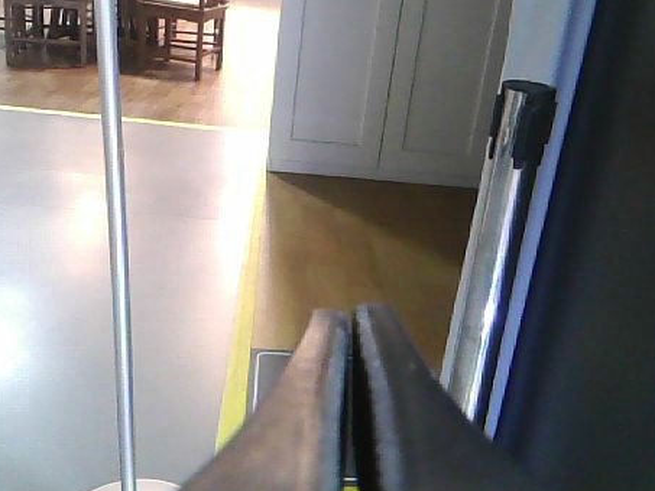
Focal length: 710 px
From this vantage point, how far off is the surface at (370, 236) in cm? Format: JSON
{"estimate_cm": 259}
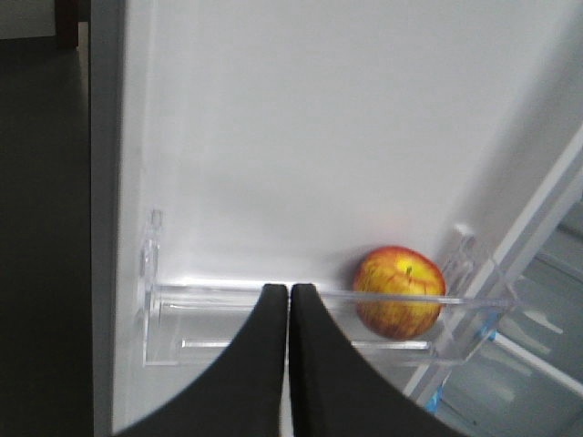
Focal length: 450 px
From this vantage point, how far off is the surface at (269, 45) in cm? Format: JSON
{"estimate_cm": 29}
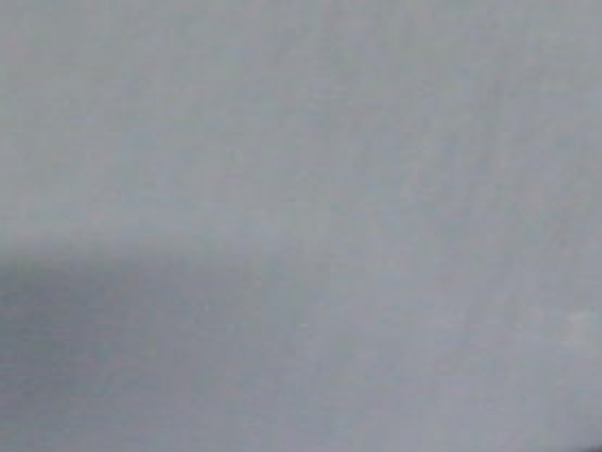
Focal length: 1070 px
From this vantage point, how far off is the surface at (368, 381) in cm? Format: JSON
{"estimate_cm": 14}
